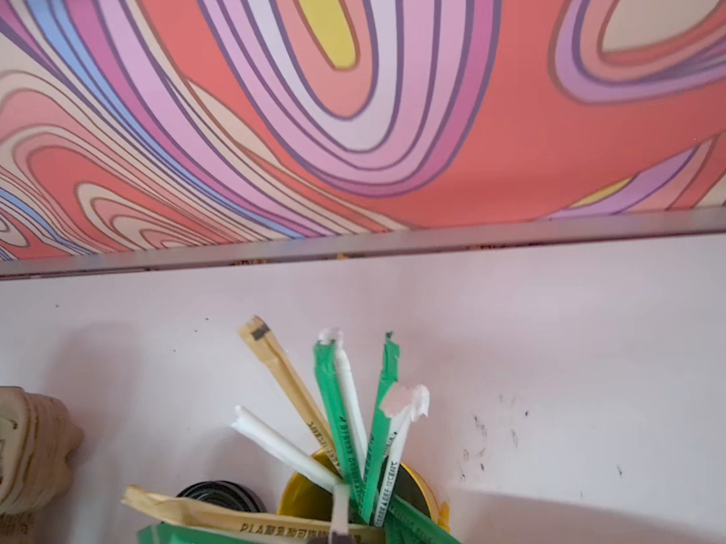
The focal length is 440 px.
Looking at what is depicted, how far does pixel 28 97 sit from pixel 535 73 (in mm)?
408

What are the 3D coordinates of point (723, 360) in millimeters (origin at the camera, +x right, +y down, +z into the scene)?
(278, 67, 363)

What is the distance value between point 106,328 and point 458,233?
0.413 meters

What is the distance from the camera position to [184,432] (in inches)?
16.57

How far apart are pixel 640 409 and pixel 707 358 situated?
0.213 ft

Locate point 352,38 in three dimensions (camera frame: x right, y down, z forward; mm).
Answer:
(-9, -149, 318)

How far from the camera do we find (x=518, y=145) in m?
0.394

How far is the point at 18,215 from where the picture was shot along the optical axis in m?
0.504

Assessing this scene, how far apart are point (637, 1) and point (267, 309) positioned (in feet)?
1.215

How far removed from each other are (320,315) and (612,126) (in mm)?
291

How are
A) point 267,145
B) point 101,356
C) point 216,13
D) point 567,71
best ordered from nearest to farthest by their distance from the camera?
point 216,13
point 567,71
point 267,145
point 101,356

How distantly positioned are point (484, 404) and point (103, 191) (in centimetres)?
43.5

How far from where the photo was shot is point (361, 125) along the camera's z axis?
1.252 feet

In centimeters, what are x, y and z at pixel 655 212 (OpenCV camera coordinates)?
(26.8, -4.9, 43.9)

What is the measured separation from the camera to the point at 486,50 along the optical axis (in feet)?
1.063

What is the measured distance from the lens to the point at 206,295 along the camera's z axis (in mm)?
485

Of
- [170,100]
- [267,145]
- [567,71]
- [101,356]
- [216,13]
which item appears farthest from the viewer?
[101,356]

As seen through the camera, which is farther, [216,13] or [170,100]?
[170,100]

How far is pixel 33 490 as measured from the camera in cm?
35.9

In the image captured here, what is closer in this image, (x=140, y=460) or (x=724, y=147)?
(x=724, y=147)

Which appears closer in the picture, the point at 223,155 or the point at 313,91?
the point at 313,91

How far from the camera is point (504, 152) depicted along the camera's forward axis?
0.399m

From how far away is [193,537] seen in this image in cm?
20.2
